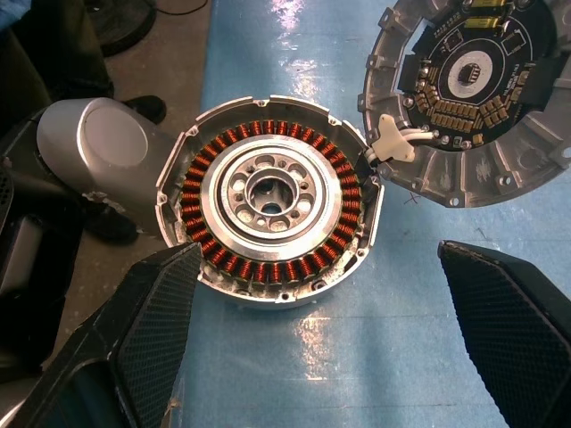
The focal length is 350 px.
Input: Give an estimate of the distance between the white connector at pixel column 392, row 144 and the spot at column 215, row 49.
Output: 0.162 m
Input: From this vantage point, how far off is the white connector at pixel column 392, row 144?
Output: 0.143 m
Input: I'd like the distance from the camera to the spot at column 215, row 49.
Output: 0.246 m
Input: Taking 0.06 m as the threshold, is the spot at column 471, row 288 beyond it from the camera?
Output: Yes
